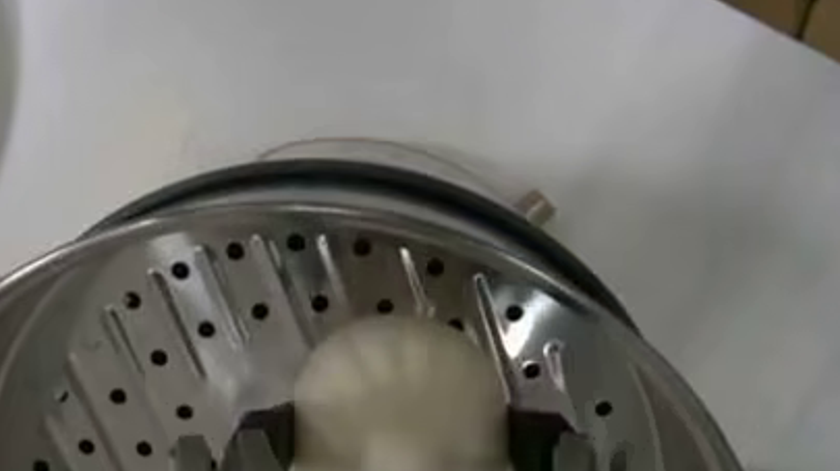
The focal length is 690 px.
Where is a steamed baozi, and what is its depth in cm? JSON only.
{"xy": [401, 395], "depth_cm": 23.2}
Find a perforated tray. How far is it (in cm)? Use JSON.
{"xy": [123, 376], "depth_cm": 27.3}
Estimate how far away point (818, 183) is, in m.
0.38
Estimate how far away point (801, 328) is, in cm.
40.5
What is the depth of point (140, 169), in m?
0.39
